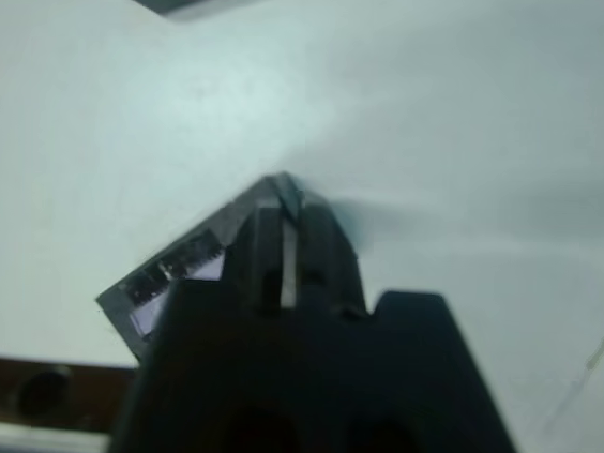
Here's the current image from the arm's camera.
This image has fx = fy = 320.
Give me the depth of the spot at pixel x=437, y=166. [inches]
4.9 in
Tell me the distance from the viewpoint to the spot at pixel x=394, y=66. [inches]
4.7 in
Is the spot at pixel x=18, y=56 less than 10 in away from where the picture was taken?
yep
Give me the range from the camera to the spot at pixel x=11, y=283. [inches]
7.8 in
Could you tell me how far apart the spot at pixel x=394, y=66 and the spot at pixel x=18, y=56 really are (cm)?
19.0 cm
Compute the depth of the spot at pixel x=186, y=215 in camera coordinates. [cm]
15.3 cm
